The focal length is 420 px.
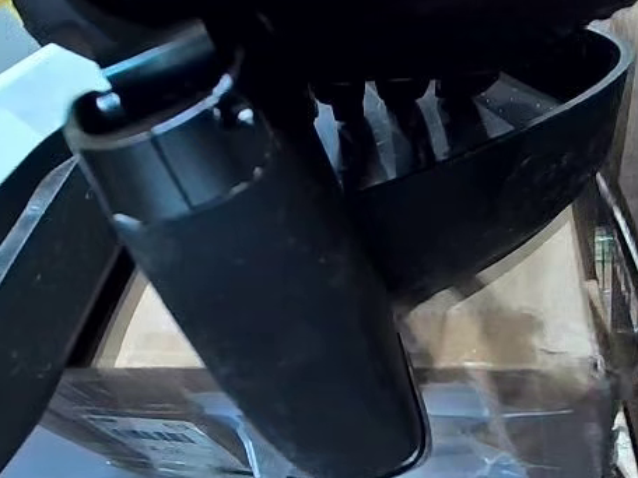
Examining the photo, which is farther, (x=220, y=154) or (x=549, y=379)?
(x=549, y=379)

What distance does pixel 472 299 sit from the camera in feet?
0.387

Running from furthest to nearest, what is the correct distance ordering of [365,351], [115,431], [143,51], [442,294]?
[115,431]
[442,294]
[365,351]
[143,51]

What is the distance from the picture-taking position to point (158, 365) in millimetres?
143

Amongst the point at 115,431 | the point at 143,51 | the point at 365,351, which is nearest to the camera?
the point at 143,51

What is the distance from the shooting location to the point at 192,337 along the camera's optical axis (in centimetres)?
7.2

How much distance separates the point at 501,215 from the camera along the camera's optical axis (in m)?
0.083

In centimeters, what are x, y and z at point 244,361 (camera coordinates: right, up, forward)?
(-1.3, -2.1, 7.4)

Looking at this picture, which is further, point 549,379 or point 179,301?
point 549,379

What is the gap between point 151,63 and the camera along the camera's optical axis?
2.18 inches

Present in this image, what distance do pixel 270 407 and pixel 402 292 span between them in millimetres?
34

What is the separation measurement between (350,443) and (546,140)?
73 mm

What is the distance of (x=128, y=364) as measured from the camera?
0.482ft

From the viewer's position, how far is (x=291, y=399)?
80mm

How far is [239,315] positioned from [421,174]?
40 mm

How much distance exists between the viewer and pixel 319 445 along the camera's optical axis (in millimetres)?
87

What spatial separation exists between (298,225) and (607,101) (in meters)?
0.067

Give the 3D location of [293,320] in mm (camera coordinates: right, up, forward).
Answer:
(-4, -14, 71)

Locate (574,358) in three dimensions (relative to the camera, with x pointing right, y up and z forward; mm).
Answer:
(66, -31, 103)

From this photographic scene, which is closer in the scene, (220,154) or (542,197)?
(220,154)

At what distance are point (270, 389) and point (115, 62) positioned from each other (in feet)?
0.189

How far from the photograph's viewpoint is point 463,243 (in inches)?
3.34

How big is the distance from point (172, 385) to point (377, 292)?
0.097 metres
